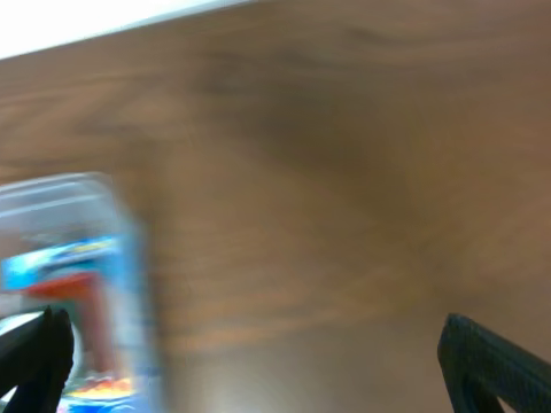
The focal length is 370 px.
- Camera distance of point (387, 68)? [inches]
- 15.5 in
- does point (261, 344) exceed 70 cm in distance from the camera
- no
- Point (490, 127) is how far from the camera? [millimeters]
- 381 mm
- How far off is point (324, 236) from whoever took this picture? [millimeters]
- 353 mm
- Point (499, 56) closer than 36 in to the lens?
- yes
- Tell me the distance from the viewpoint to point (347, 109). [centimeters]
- 38.2 cm
